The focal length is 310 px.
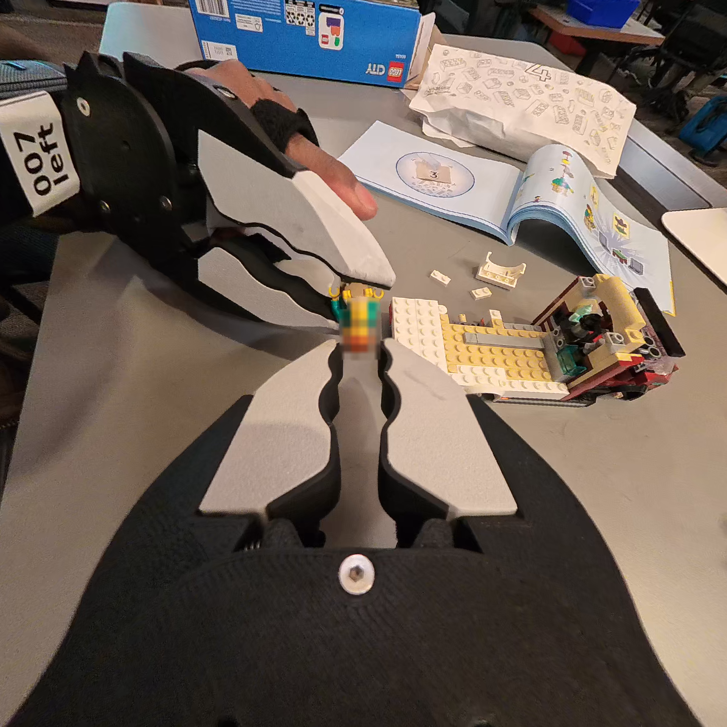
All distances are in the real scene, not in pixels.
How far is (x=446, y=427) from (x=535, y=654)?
0.047 metres

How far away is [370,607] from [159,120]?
16.7 cm

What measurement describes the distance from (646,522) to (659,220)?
358 millimetres

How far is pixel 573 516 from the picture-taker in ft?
0.204

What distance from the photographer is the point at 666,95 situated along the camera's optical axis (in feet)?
9.360

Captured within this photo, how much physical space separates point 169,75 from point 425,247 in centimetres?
20.8

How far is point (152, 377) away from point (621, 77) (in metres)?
5.305

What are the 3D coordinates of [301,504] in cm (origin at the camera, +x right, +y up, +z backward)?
(-1.4, -3.2, -6.8)

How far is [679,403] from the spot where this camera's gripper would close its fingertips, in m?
0.253

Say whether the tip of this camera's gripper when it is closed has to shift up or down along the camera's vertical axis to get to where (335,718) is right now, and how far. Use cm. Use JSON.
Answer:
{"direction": "down", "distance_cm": 5.2}

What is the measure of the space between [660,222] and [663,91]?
423.7 cm

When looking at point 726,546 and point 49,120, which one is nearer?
point 49,120

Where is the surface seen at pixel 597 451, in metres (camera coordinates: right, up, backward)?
(0.153, -0.058, -0.199)

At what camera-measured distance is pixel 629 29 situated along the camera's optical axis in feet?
5.656

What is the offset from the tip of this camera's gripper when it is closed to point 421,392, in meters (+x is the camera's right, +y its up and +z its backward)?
(0.019, -0.018, 0.049)

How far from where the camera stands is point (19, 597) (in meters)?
0.128

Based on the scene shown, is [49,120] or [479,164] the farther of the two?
[479,164]

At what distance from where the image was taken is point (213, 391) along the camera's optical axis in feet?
0.601

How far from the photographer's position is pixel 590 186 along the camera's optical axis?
310 mm

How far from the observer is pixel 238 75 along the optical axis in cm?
13.7

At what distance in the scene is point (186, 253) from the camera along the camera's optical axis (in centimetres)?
15.2

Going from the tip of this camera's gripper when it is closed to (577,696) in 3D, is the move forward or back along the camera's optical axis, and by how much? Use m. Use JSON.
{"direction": "back", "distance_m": 0.106}

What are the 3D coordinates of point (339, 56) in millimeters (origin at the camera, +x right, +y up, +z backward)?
(-31, 390, -388)

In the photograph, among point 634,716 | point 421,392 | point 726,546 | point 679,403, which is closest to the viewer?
point 634,716

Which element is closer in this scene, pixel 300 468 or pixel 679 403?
pixel 300 468

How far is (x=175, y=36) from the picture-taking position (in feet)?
1.344

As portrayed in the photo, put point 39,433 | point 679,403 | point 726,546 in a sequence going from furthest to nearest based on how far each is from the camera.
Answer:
point 679,403 > point 726,546 > point 39,433
